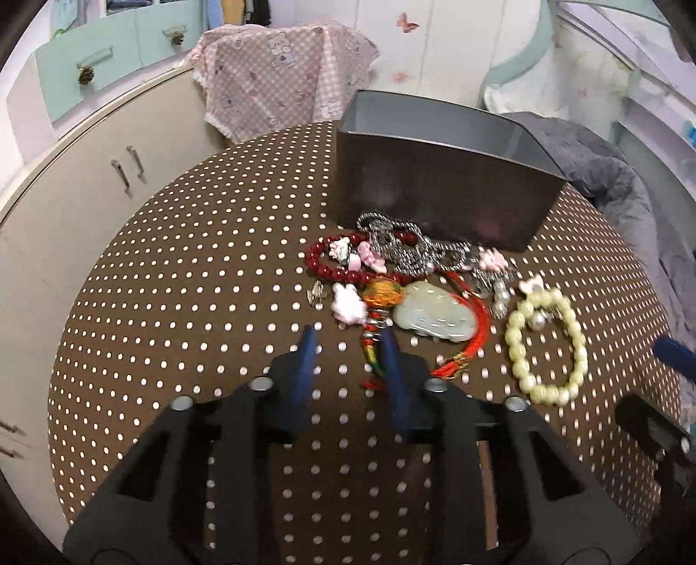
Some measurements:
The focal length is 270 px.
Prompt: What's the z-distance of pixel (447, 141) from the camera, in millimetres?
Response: 201

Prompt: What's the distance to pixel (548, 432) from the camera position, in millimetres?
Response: 48

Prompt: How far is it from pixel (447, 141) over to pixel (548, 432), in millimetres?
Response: 219

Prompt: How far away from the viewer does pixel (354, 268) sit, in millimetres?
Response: 144

